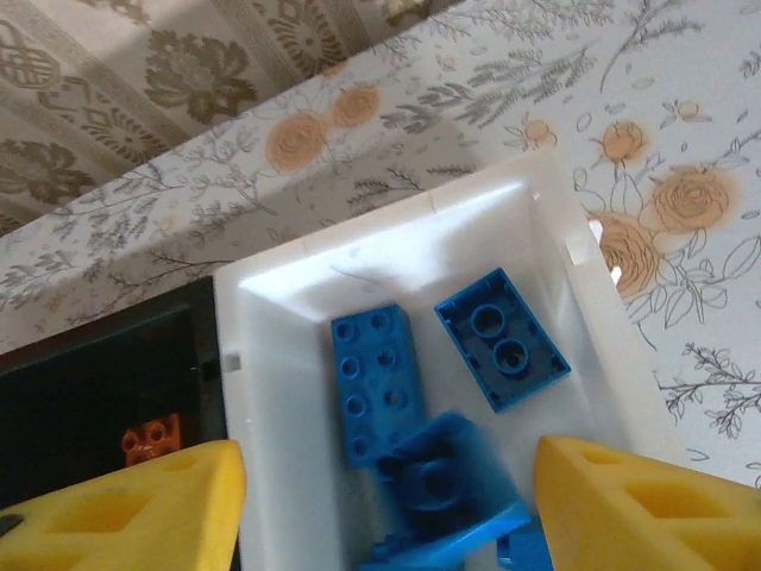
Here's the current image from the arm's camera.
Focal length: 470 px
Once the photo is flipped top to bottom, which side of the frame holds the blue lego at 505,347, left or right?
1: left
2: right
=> 2
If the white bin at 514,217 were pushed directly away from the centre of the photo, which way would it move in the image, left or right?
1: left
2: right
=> 2
